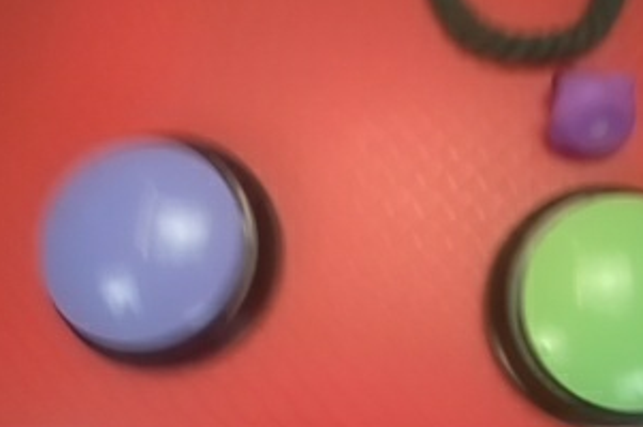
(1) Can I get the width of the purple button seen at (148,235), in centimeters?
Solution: about 7.2 cm
